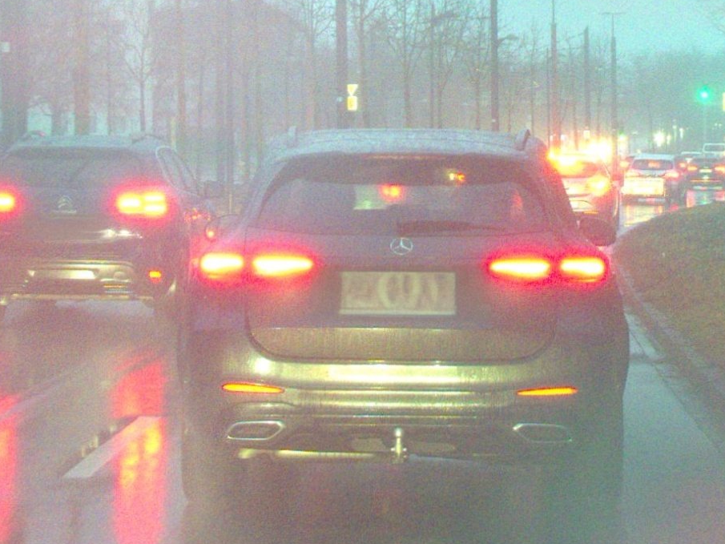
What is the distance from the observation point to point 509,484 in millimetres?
10457

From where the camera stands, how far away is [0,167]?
2270 cm

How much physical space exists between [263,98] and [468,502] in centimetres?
172

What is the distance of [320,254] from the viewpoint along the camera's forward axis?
10.5 m

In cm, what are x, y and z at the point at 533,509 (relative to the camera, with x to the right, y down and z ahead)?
(65, 90, 1045)

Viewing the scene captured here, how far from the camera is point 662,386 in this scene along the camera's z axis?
34.4ft

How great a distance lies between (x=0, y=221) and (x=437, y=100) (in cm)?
1277

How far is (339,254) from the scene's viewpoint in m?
10.5

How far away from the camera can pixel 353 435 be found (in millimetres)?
10489

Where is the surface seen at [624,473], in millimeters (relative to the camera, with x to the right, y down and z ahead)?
(1000, 763, 10461)

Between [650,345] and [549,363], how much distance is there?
389 mm

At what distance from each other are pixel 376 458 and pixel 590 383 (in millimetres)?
865

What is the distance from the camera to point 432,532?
1048cm

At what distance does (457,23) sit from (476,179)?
594 mm

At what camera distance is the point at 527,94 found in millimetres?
10453

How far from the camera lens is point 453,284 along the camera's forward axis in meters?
10.5

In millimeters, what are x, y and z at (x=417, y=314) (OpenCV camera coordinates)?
(213, 162, 10524)

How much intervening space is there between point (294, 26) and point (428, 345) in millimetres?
1317
